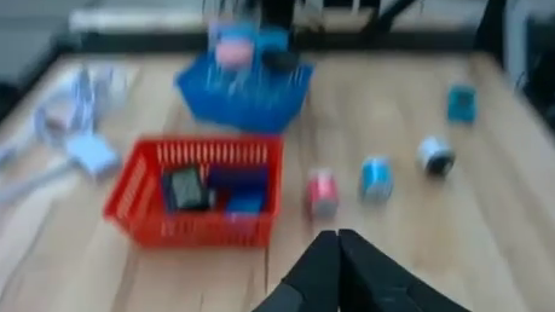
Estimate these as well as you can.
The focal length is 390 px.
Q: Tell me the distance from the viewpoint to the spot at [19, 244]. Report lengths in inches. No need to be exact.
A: 15 in
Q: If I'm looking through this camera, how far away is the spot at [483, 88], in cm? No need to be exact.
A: 58 cm
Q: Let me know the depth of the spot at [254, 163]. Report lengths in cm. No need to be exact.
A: 42 cm
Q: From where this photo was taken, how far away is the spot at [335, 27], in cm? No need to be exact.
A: 72 cm
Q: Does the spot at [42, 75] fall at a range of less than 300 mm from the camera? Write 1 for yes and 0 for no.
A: 0
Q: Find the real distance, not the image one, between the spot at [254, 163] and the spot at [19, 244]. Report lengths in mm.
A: 241 mm
